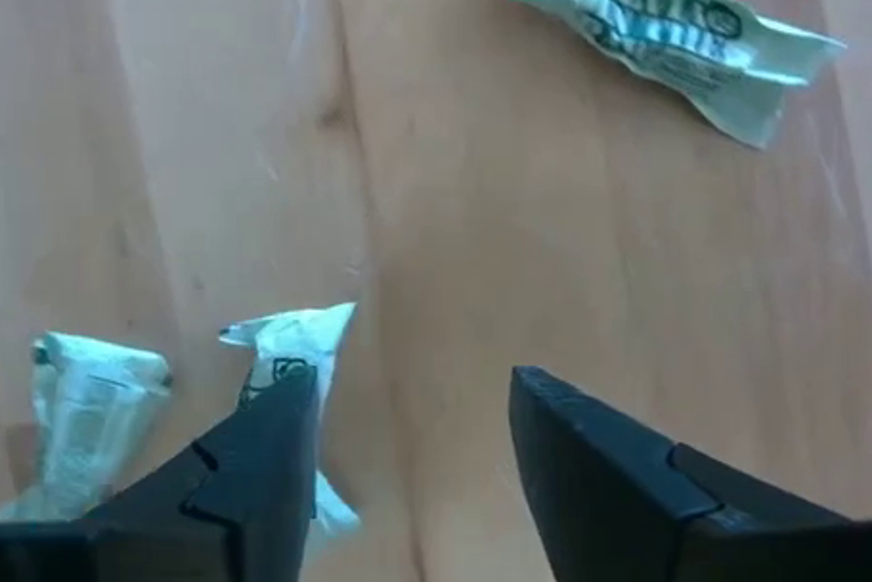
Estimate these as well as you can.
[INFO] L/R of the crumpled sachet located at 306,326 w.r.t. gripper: Left
